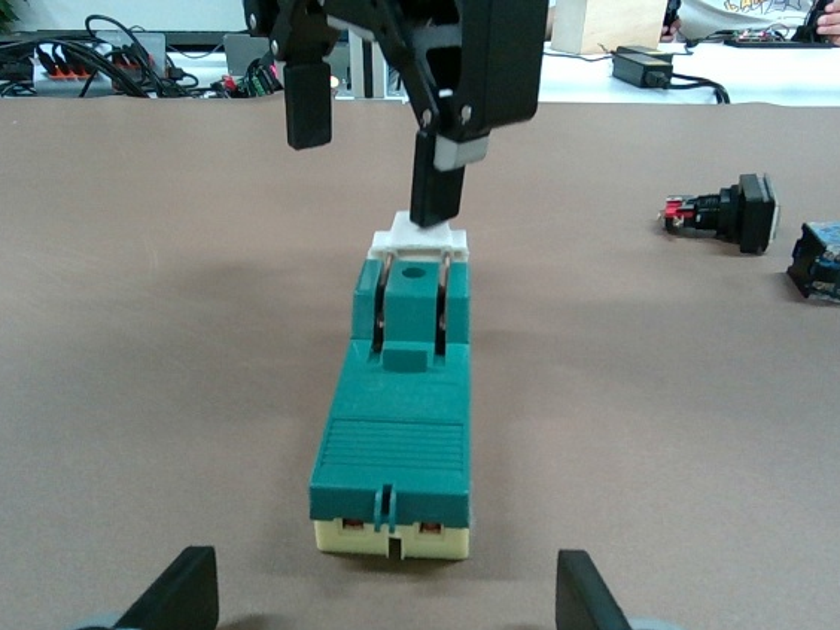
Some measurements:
Prompt: how far to the load switch at [396, 432] from gripper tips in each direction
a: right 3 mm / up 42 mm / forward 8 mm
b: right 3 mm / down 42 mm / forward 8 mm
Response: a

